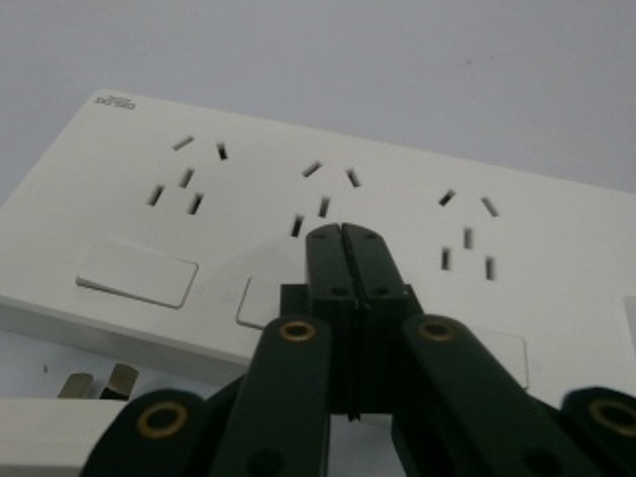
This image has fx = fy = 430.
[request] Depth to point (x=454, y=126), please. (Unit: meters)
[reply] 0.198 meters
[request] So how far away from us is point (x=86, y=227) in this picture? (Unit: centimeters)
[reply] 12.0 centimeters
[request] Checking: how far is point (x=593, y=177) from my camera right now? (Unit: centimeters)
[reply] 18.6 centimeters
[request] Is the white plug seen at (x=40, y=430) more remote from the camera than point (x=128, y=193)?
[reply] no
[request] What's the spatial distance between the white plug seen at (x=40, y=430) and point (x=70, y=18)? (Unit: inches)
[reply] 8.8 inches
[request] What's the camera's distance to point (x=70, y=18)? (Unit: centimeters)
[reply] 22.2 centimeters
